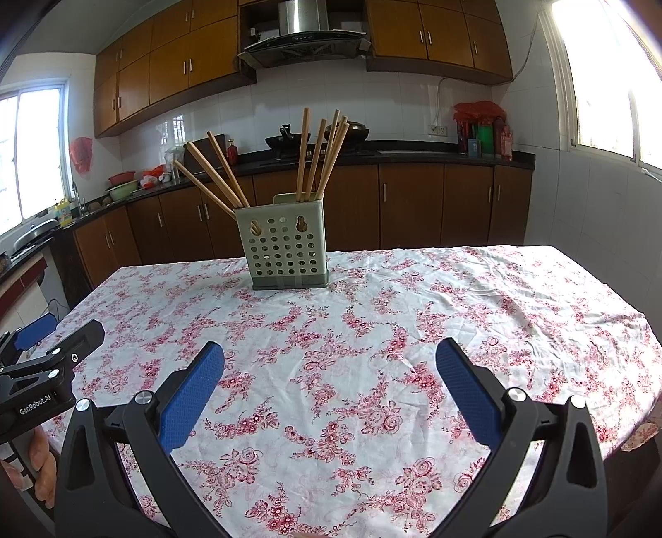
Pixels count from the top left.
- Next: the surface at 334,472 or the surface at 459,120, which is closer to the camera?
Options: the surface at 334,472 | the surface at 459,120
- the surface at 334,472
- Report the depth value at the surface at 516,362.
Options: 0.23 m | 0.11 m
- 0.23 m
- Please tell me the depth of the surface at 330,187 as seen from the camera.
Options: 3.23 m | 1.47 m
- 1.47 m
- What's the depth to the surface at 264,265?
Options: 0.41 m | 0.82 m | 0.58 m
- 0.41 m
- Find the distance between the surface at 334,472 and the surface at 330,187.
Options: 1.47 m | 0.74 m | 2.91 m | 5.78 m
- 1.47 m
